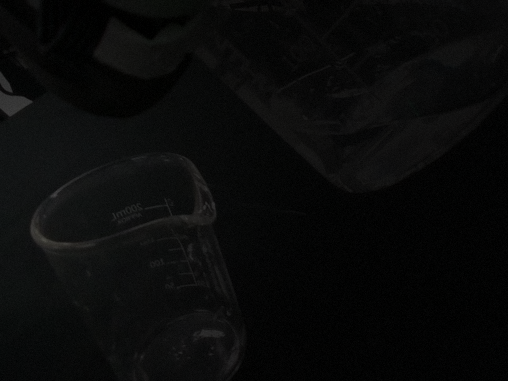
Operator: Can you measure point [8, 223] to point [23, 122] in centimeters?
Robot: 30.2 cm.
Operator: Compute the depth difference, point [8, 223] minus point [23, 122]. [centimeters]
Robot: -25.3 cm.
